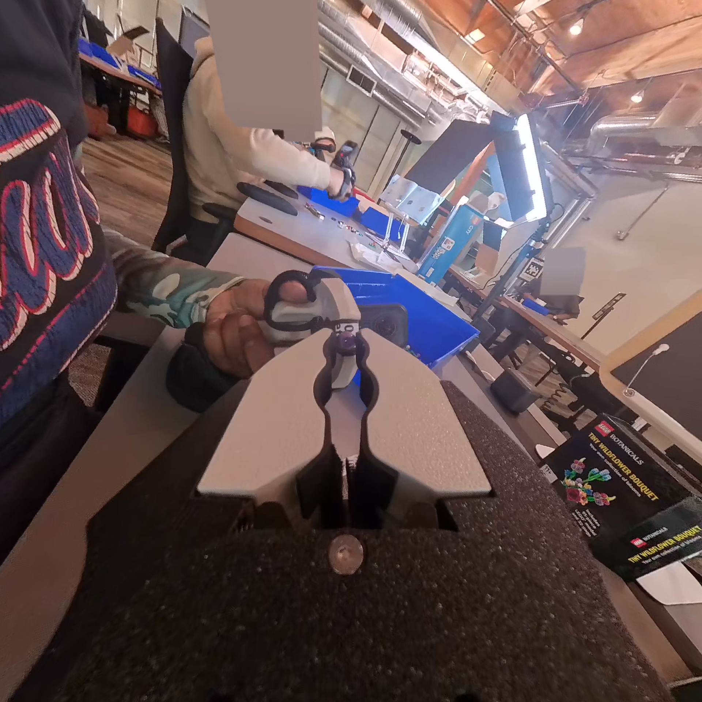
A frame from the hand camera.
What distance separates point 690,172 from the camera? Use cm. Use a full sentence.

The camera is separated from point 690,172 by 365.1 centimetres.

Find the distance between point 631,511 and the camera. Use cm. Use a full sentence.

Along the camera's viewing axis, point 631,511 is 33.5 centimetres out.

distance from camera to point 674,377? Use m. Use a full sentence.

Relative to the camera, point 674,377 sits at a depth of 0.419 metres.

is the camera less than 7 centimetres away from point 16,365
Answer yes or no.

no

